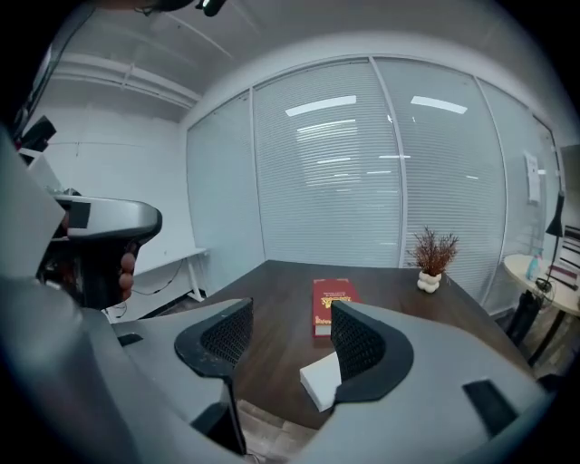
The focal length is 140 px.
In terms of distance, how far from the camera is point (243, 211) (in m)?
1.186

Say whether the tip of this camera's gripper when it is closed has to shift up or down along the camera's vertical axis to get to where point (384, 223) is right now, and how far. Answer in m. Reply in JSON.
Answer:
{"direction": "up", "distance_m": 0.114}

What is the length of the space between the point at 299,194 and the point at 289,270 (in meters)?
0.535

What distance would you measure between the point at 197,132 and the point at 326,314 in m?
2.111

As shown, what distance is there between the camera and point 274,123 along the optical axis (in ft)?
3.027

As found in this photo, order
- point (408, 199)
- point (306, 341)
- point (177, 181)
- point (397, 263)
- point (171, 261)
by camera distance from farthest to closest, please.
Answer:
1. point (177, 181)
2. point (171, 261)
3. point (397, 263)
4. point (408, 199)
5. point (306, 341)

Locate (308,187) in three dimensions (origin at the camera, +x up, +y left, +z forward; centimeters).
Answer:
(32.2, -12.6, 92.9)

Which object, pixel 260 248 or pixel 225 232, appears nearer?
pixel 260 248

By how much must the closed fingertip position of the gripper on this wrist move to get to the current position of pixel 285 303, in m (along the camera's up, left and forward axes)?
(-0.241, 0.013, 0.427)

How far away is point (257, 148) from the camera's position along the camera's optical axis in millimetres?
1014

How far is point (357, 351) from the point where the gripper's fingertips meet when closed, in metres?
0.067

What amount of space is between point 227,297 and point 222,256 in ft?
3.140

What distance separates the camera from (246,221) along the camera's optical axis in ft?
3.909

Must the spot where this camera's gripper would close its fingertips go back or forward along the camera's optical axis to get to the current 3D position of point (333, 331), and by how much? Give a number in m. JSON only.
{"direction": "back", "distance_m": 0.022}

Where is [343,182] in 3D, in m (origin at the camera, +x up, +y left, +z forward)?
(0.331, -0.344, 0.839)

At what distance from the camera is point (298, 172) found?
0.935 m

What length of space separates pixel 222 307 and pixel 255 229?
1136 mm

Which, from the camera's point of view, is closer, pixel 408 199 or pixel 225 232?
pixel 408 199

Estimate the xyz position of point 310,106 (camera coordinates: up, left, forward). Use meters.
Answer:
(0.940, -0.146, 0.797)

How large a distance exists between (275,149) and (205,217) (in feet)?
3.512

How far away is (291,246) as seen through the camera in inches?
41.83

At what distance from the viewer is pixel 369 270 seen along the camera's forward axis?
2.452 feet

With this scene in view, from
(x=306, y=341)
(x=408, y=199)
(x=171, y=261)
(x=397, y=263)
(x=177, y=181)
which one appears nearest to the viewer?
(x=306, y=341)

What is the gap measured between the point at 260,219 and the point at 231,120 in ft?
3.444

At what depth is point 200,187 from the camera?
1351 millimetres

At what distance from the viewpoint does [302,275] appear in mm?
773

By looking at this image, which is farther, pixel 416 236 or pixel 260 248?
pixel 260 248
